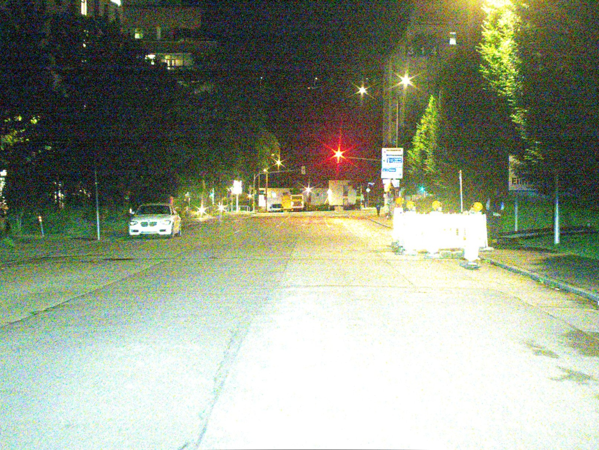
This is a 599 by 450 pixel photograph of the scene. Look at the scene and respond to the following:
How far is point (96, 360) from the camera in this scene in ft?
38.6

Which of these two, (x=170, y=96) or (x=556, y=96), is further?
(x=170, y=96)

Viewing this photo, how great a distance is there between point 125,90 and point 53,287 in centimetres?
3522

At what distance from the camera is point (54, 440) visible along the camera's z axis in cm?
787

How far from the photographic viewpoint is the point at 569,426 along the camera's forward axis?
868 centimetres

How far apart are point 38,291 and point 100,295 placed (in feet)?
3.98

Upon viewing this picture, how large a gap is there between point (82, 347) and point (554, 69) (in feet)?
61.6

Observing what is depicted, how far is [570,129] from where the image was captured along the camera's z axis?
2968cm

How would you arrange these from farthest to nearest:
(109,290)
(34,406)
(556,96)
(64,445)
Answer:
1. (556,96)
2. (109,290)
3. (34,406)
4. (64,445)

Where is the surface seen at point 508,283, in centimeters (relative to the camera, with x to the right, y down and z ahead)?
(372, 104, 2283)

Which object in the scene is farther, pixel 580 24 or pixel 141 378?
pixel 580 24

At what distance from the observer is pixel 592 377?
36.6 feet

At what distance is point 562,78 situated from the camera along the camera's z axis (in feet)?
96.2

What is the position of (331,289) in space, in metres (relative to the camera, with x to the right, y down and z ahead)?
(0.51, 1.02, 20.32)

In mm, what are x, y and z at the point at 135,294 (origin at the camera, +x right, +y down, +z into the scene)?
(-2505, 1063, 19643)

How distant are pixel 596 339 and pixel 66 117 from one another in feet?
149

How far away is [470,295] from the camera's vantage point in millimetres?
19970

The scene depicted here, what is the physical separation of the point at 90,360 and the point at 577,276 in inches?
546

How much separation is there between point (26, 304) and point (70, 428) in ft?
33.4

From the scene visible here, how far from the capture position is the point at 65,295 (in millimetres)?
19807

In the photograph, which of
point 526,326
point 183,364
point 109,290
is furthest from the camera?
point 109,290

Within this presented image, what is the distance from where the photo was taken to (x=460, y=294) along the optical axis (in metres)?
19.9

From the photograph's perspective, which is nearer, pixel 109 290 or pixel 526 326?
pixel 526 326
